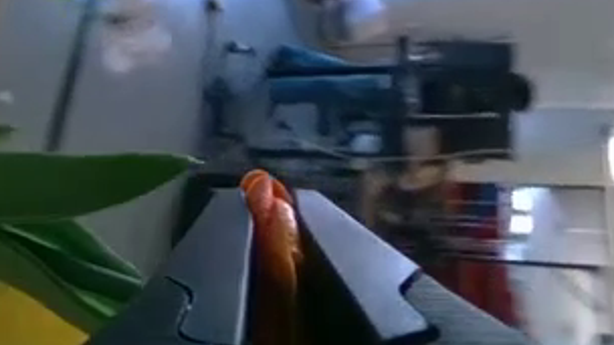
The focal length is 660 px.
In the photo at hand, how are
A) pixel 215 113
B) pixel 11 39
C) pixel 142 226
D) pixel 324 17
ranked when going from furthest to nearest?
pixel 324 17 → pixel 215 113 → pixel 142 226 → pixel 11 39

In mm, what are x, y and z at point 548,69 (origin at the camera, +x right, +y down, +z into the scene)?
(1856, -816, 5328)

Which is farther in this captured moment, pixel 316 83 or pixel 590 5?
pixel 590 5

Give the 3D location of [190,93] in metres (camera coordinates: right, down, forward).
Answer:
(-0.574, -0.387, 3.153)

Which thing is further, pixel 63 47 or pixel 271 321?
pixel 63 47

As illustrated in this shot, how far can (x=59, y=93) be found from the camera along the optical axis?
2.071 meters

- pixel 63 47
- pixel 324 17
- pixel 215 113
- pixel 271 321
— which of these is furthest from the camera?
pixel 324 17

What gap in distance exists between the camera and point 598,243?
492.4cm

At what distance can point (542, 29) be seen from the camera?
521.3 cm

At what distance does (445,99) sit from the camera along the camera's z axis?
11.203 ft

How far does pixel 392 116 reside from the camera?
346.5 centimetres

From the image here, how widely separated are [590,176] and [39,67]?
4.394m

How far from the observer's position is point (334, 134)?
12.304 feet

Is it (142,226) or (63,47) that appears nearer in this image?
(63,47)

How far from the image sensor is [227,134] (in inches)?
138.81

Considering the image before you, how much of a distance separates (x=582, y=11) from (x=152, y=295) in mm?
5550

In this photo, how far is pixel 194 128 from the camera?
320.0 centimetres

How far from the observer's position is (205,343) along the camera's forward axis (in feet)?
0.200

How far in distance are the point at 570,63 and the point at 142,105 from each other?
3.787 meters

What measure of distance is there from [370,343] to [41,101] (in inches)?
82.88

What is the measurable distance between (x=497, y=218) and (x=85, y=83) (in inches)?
126.73

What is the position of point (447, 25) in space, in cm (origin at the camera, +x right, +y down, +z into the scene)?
(111.4, -119.8, 538.5)
